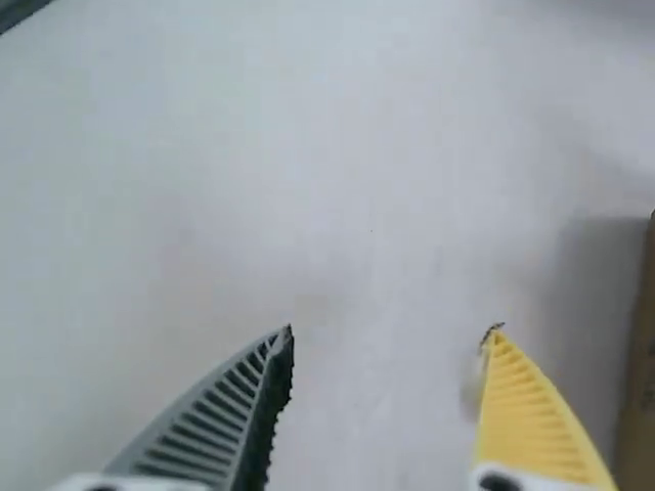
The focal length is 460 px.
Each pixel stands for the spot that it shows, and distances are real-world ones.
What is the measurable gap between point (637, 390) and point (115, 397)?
0.225 metres

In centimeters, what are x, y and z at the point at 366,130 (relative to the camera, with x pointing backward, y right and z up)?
(-27.2, 2.2, 6.9)

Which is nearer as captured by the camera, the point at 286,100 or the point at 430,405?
the point at 430,405

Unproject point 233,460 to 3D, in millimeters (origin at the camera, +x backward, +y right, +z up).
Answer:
(-78, -16, -36)

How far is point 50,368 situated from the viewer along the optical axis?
0.225 m

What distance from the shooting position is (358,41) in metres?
0.312

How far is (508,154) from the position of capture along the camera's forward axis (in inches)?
9.93

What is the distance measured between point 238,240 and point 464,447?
0.145 meters

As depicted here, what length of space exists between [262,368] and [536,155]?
0.684 feet

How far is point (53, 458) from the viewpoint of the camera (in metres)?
0.205

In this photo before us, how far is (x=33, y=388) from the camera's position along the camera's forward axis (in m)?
0.222

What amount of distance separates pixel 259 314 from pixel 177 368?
0.045 metres

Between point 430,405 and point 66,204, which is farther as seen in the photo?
point 66,204

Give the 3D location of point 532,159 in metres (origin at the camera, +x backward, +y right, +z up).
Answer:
(-0.249, 0.109, 0.047)

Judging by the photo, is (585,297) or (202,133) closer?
(585,297)

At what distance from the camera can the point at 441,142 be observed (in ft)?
0.858

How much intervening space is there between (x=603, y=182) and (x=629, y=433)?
0.402 feet

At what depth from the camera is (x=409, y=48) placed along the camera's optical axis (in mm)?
303

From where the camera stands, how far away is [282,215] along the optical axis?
0.250 metres

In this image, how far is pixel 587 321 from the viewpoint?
0.675 feet

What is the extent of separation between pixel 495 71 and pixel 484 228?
4.50 inches
